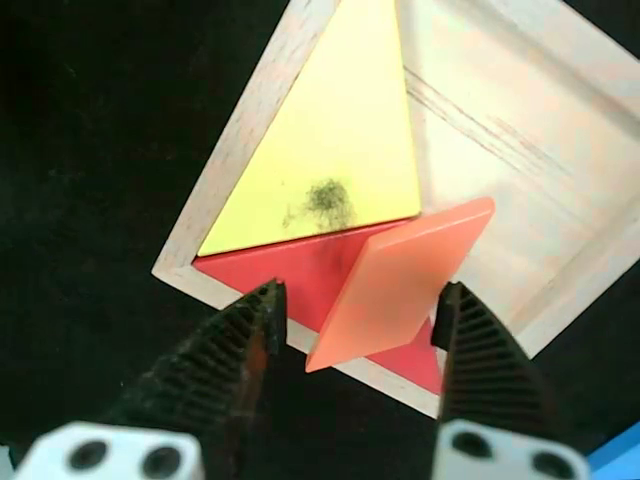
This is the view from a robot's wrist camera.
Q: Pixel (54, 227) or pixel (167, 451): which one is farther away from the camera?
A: Pixel (54, 227).
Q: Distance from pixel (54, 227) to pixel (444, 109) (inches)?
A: Approx. 5.0 inches.
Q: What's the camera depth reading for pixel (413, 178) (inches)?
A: Approx. 5.2 inches.
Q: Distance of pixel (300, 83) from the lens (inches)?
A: Approx. 4.8 inches.
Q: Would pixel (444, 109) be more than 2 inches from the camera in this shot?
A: Yes.
